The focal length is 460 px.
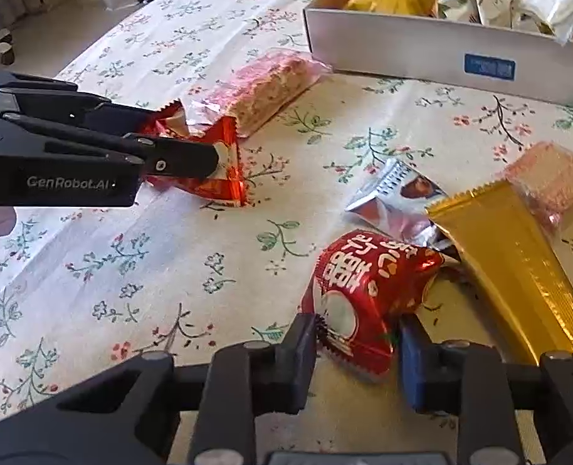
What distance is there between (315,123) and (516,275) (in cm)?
16.7

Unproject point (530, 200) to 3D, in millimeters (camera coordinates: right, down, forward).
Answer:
(105, -13, 183)

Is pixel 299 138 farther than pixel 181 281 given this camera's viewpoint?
Yes

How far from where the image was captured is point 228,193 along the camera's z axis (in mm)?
242

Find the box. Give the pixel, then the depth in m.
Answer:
(497, 66), 0.249 m

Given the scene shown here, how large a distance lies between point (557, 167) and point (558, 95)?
3.38 inches

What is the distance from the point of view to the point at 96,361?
0.666ft

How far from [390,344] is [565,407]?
68 mm

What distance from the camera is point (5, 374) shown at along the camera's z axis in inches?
8.23

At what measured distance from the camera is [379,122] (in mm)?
268

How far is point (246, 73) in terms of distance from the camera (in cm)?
29.5

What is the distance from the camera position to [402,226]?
0.198 metres

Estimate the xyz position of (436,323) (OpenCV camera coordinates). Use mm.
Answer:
(59, 37, 176)

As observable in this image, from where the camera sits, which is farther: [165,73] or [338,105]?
[165,73]

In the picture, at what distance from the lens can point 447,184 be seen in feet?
0.727

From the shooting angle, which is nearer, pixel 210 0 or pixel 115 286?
pixel 115 286

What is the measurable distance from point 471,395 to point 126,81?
0.406m

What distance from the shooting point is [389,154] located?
244 mm
